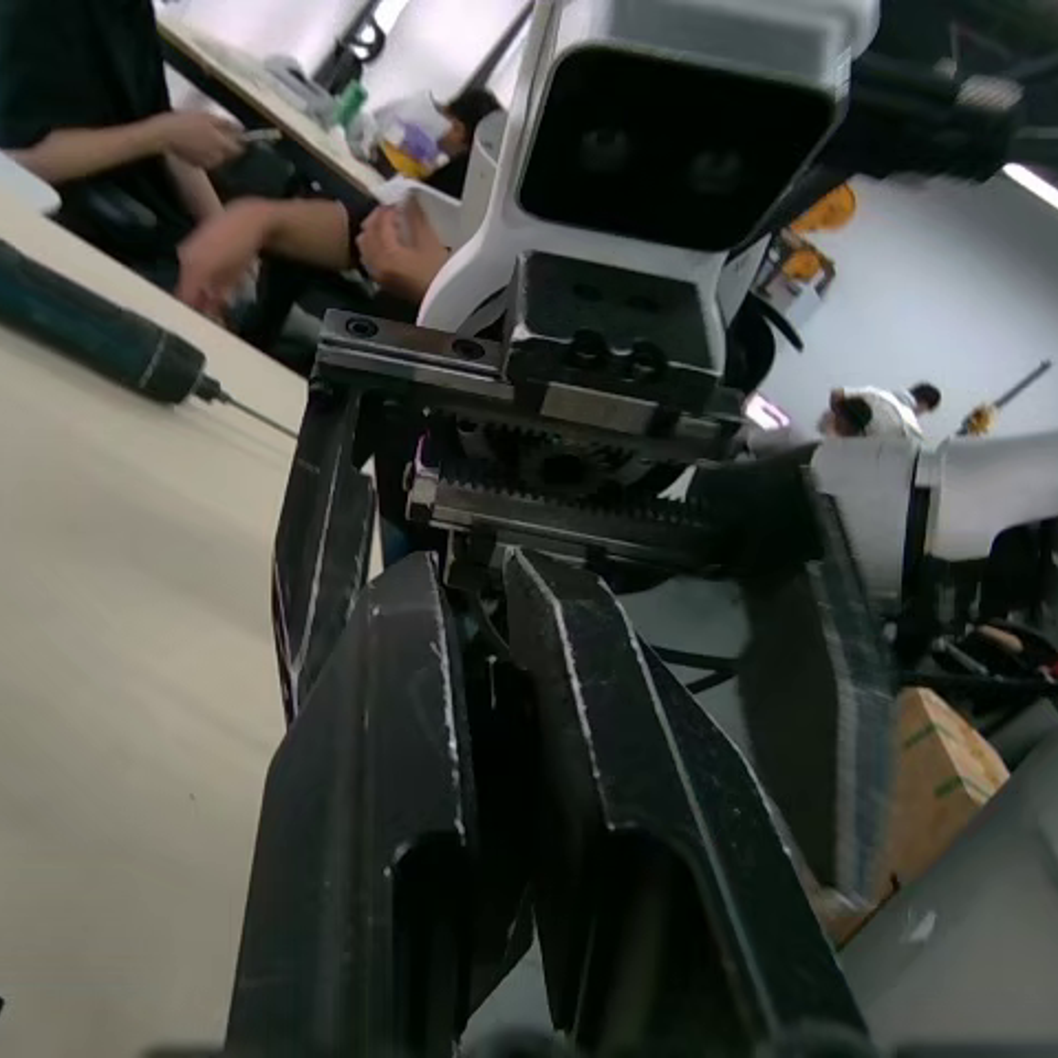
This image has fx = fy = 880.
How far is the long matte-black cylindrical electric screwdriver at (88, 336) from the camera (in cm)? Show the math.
True span ≈ 3.9 cm
Endpoints: (76, 360), (107, 300)
Span in the image = √((107 − 76)² + (360 − 300)²) = 68 px
Distance from the camera = focal length × true span / span in the image = 880 × 3.9 / 68 = 50.5 cm
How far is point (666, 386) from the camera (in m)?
0.134
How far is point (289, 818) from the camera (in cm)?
6.1
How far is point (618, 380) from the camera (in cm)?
13.4
